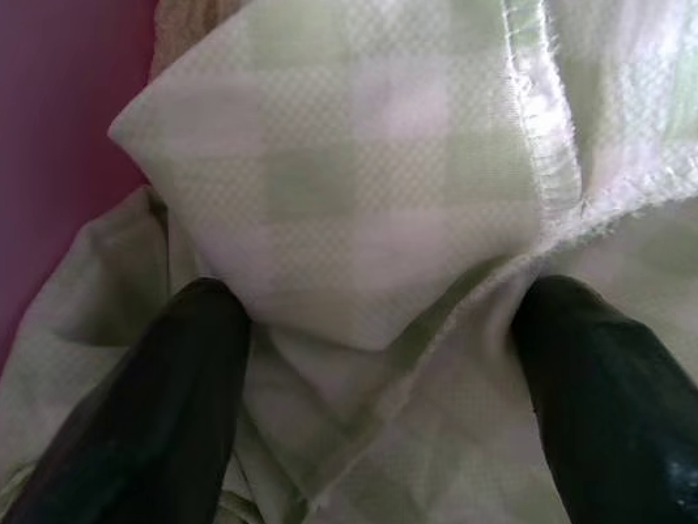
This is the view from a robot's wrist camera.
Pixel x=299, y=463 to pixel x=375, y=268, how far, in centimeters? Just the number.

4.1

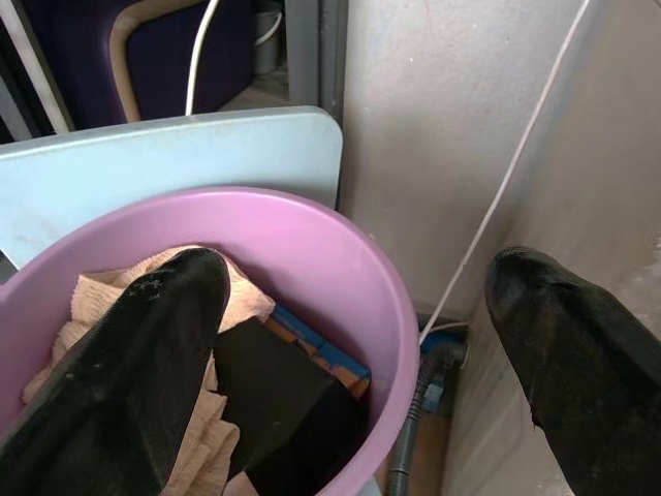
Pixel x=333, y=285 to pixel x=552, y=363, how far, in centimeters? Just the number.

34.0

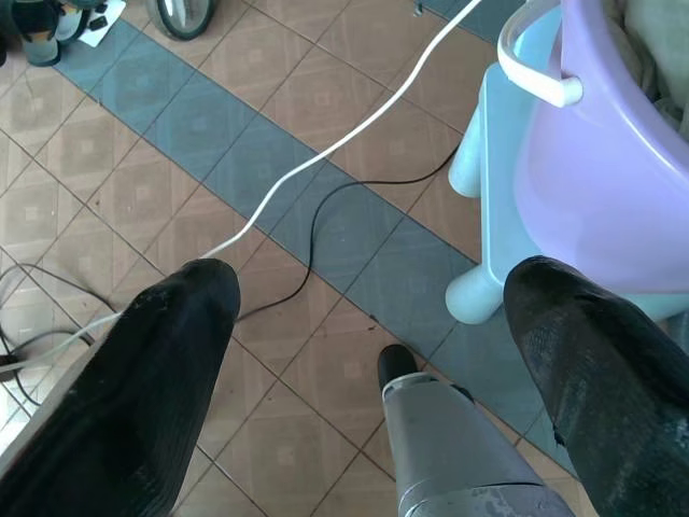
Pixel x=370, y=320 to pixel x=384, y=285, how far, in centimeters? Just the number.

6.9

